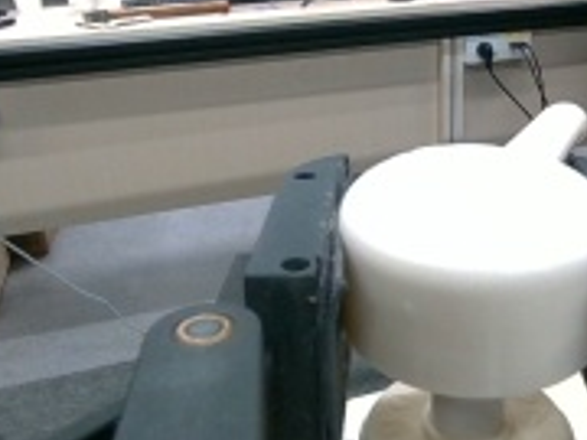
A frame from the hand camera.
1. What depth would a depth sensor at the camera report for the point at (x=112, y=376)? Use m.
1.72 metres
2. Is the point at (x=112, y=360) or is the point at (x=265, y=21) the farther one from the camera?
the point at (x=112, y=360)
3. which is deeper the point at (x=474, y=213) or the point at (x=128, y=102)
the point at (x=128, y=102)
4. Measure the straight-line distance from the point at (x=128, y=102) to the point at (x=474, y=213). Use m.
1.58 metres
